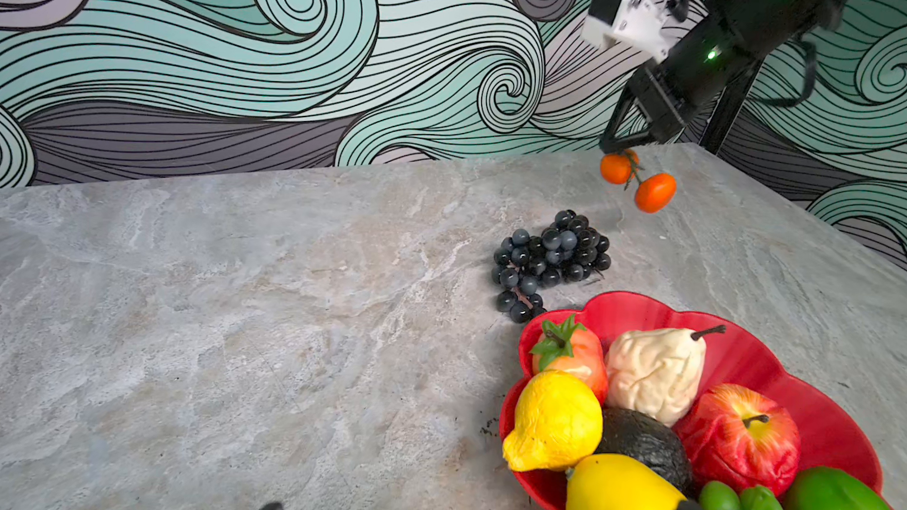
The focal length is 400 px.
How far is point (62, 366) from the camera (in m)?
0.30
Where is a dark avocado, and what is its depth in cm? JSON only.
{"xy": [637, 436], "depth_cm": 25.0}
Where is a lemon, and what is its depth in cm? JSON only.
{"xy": [559, 421], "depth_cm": 22.3}
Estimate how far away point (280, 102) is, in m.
0.52
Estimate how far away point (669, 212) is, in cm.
57.4
